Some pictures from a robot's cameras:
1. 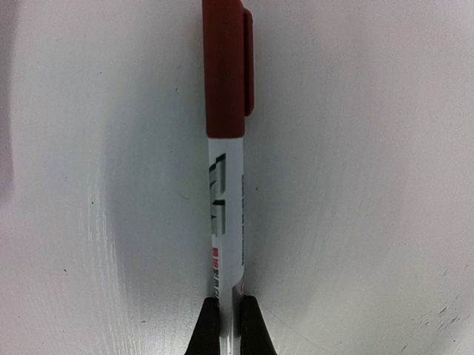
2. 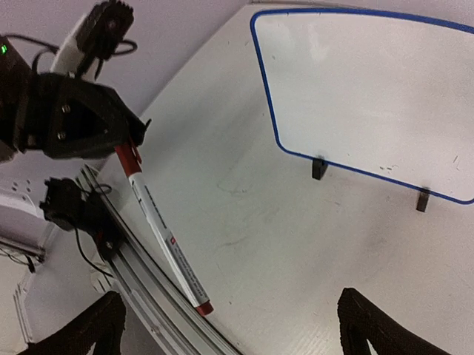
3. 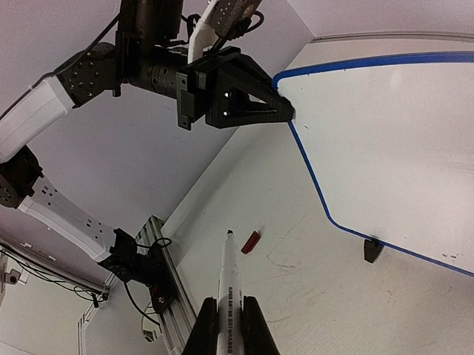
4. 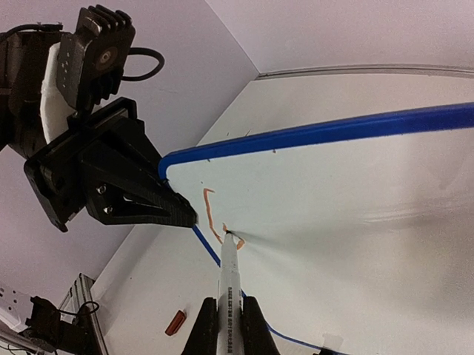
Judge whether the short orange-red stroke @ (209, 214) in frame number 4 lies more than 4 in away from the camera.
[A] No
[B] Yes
B
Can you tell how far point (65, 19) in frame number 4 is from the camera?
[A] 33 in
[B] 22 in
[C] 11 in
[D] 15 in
D
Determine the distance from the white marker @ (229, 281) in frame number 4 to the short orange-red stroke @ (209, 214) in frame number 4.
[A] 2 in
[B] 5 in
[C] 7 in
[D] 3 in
A
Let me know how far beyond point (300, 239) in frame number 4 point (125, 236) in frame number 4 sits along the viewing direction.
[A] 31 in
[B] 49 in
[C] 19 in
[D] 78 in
C
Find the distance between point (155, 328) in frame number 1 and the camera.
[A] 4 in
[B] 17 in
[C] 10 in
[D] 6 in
A
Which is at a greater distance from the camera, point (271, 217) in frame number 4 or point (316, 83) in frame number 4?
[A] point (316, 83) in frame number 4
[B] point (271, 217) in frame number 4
A
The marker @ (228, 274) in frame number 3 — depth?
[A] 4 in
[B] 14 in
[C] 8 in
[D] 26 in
A
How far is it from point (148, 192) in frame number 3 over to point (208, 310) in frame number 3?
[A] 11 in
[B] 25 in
B
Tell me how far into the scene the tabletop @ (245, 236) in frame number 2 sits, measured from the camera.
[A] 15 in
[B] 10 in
A
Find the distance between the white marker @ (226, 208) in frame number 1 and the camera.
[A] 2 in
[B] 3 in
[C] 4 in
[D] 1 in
B
